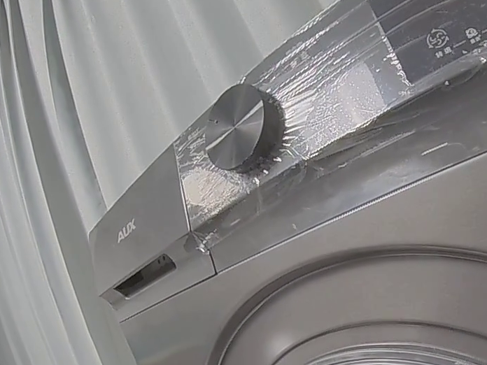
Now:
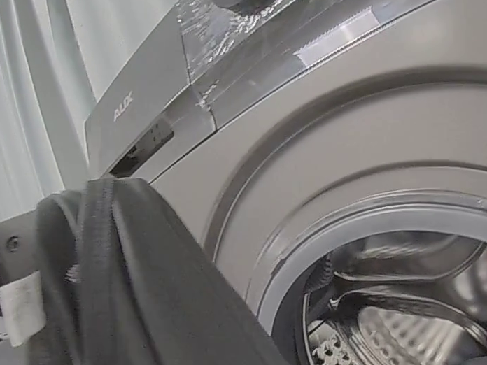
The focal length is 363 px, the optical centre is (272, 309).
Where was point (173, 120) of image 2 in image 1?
[175, 256]
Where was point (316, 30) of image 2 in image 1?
[307, 198]
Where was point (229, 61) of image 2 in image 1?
[227, 213]
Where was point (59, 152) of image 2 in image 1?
[59, 227]
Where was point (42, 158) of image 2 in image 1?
[43, 228]
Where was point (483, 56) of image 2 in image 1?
[461, 236]
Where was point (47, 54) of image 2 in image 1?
[50, 127]
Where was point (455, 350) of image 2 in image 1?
out of view
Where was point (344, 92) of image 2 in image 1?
[332, 257]
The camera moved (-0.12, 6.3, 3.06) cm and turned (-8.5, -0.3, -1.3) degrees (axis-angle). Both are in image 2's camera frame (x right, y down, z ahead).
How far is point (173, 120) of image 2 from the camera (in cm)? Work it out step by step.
Match in image 1: (175, 256)
Lens distortion: too large to triangulate
Depth by eye: about 28.1 cm
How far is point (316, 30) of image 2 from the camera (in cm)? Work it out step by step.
Match in image 1: (307, 198)
Lens distortion: too large to triangulate
Depth by eye: about 18.3 cm
